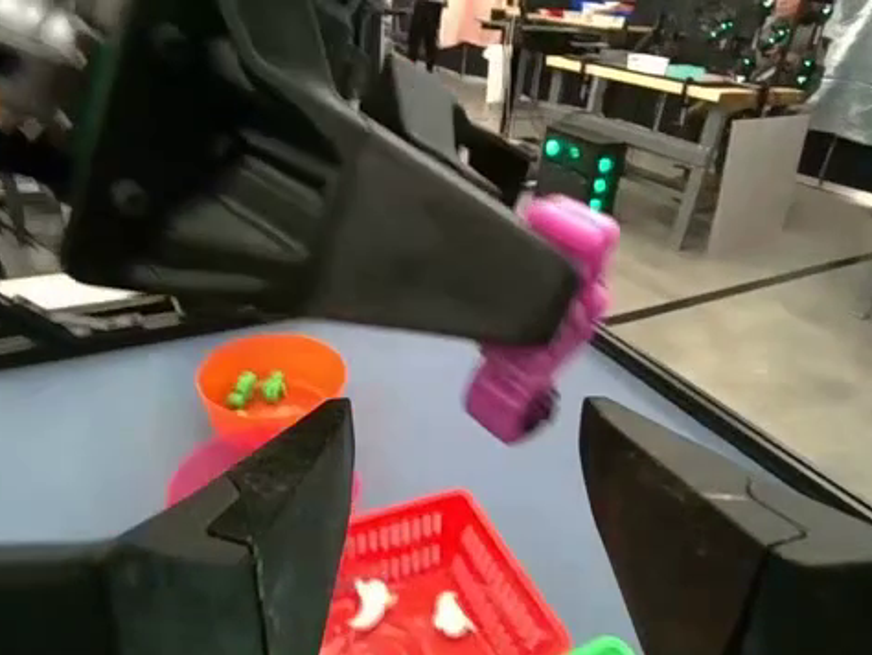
(1) Are my fingertips within 200 mm of the orange round bowl at (269,352)? True or false?
Solution: false
